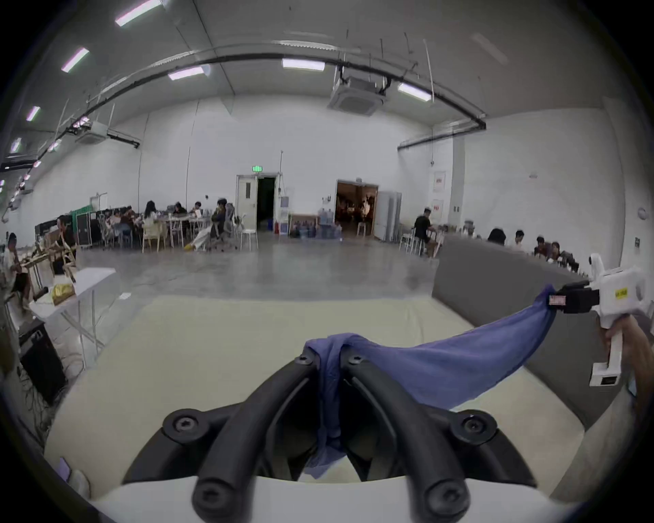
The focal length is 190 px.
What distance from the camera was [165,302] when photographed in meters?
0.832

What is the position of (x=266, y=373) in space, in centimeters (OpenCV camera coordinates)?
(-19.9, 36.5, 55.0)

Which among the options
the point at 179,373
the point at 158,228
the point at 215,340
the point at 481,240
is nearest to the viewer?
the point at 179,373

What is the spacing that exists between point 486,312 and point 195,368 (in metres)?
1.363

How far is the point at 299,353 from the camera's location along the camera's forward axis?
0.661 meters

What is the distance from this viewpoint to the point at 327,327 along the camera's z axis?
0.828 m

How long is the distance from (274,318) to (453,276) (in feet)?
3.585

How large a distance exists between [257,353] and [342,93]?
4.343 metres

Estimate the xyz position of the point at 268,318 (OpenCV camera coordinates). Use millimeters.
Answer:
(-273, 261, 855)

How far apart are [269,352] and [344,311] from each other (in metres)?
0.444

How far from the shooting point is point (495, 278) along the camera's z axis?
0.766m

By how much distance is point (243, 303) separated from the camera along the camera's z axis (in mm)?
950

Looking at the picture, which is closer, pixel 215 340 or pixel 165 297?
pixel 215 340

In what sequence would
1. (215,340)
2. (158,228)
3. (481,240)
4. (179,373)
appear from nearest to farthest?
(179,373), (215,340), (481,240), (158,228)

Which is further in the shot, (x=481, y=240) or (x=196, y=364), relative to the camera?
(x=481, y=240)

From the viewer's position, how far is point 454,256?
1.069 meters

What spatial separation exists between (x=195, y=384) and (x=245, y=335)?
0.301 m

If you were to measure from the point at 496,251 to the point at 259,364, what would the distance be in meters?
1.199

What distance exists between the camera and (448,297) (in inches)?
43.84

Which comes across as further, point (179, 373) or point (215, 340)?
point (215, 340)

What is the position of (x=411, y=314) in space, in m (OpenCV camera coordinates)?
(0.447, 0.277, 0.946)

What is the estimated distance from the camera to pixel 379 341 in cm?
74.6

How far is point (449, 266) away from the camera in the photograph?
111.3 cm
